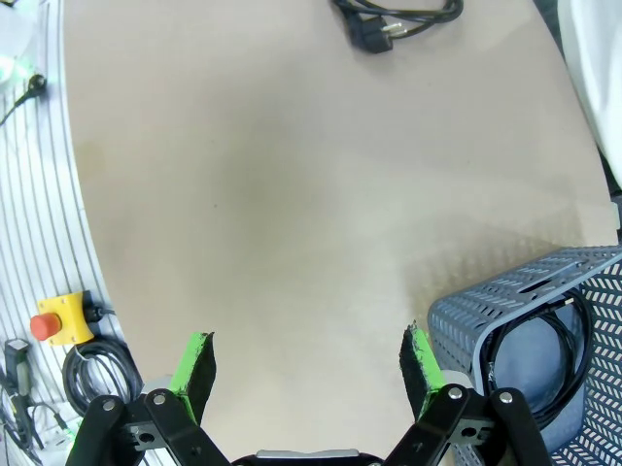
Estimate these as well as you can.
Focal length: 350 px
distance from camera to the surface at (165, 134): 12.6 inches
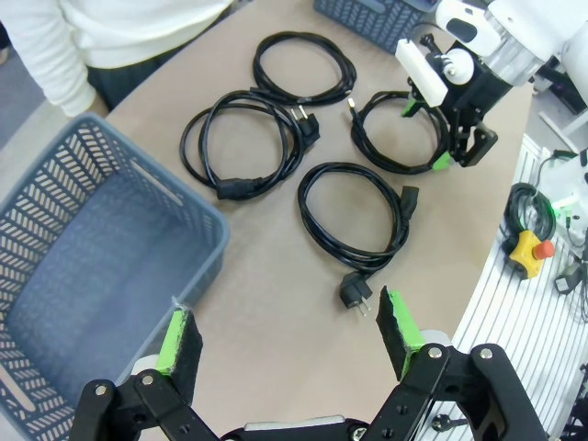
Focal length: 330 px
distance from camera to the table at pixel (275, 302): 15.6 inches
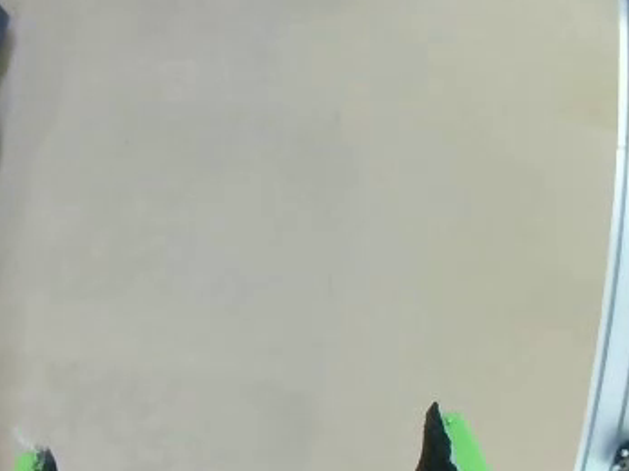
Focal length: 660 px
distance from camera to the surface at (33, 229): 11.3 inches
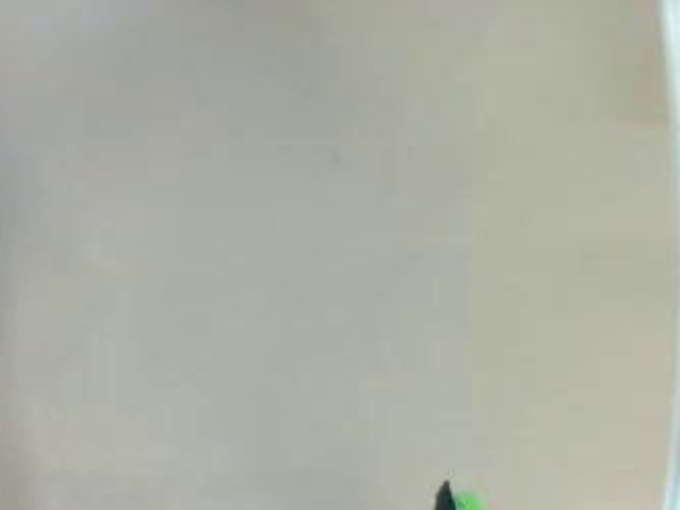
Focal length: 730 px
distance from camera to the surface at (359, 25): 11.8 inches
